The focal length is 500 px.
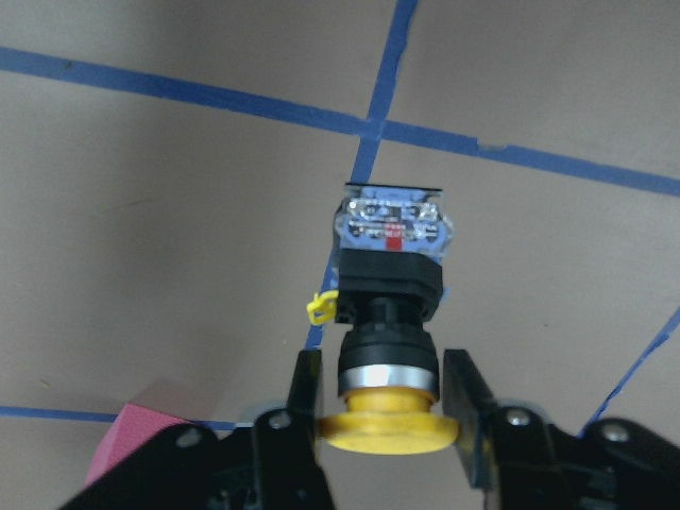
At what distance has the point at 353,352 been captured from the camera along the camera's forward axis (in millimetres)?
138

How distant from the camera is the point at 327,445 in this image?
1.250ft

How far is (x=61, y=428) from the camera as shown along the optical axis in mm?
343

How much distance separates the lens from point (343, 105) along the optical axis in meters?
0.233

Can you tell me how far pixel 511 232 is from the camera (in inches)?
11.17

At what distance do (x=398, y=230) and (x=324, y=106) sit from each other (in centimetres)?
10.7

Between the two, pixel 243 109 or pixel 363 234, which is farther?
pixel 243 109

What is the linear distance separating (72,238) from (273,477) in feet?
0.734

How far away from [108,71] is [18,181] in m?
0.075

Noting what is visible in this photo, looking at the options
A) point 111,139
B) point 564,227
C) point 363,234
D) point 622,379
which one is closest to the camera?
point 363,234

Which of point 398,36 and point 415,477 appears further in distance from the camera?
point 415,477

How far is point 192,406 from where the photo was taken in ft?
1.124

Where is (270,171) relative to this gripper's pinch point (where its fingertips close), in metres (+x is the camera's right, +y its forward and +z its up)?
(-0.051, 0.090, 0.080)

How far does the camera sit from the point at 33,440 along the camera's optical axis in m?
0.348

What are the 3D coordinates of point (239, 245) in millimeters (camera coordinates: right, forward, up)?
(-60, 272, 4)

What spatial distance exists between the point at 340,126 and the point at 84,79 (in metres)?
0.115

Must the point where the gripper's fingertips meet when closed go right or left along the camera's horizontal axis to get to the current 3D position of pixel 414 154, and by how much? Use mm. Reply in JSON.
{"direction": "right", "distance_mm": 22}

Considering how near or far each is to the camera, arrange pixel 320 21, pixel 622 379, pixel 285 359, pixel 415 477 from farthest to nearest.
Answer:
pixel 415 477 > pixel 622 379 > pixel 285 359 > pixel 320 21

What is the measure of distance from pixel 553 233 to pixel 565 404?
0.166 metres

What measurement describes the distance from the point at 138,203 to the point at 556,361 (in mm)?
291

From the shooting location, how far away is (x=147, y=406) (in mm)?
338

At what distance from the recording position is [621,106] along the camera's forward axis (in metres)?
0.247

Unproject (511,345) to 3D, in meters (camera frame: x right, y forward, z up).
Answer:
(0.111, 0.338, -0.063)

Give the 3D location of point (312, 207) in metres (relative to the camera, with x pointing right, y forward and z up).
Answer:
(-0.019, 0.263, 0.024)

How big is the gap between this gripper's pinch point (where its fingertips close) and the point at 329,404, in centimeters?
18.5

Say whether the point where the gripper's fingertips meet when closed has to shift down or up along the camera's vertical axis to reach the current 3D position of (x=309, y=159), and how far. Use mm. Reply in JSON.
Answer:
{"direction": "up", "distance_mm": 85}
